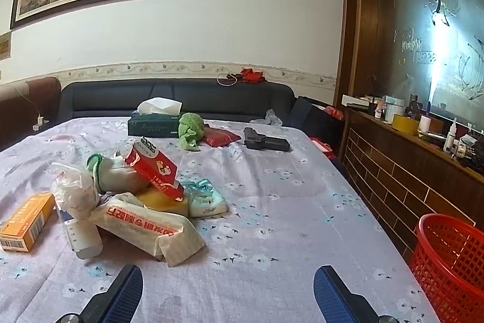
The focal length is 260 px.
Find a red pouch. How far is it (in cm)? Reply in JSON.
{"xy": [220, 137], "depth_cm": 65.0}
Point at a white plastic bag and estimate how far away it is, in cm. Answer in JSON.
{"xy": [74, 186], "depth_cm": 21.0}
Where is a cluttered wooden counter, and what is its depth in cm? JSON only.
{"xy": [431, 159], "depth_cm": 60.3}
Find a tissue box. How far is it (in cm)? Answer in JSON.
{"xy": [154, 125], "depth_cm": 65.3}
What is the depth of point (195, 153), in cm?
57.2
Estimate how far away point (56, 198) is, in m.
0.211
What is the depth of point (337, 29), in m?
1.548
